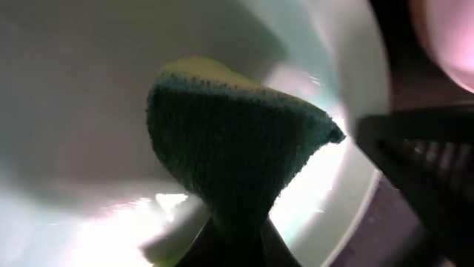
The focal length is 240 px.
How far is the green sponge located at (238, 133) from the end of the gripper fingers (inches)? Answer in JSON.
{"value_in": 1.7}

